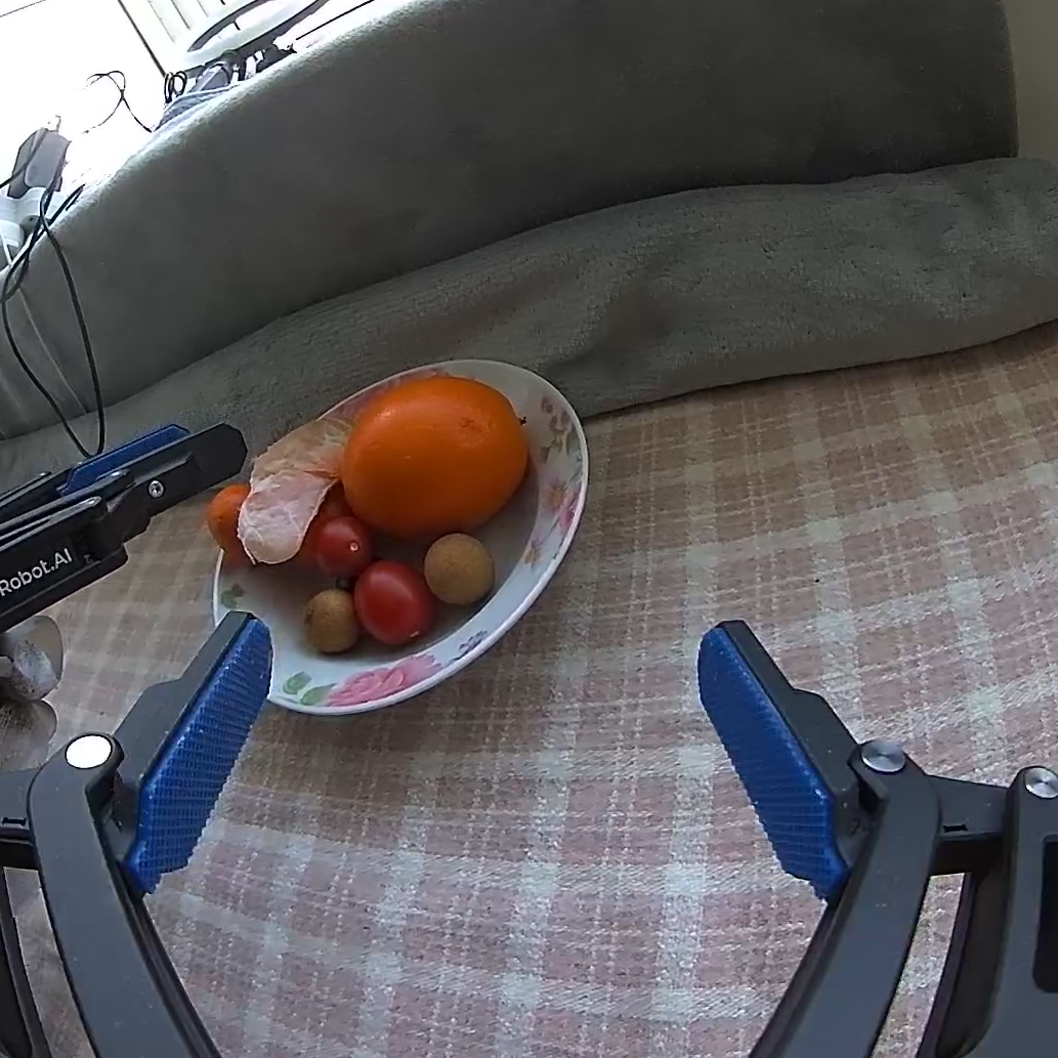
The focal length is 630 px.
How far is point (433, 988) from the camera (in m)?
0.145
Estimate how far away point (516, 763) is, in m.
0.195
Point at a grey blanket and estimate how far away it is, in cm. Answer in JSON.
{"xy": [683, 292], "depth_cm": 25.1}
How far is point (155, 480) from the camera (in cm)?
17.1
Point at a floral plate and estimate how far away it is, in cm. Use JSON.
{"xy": [530, 537], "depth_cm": 23.3}
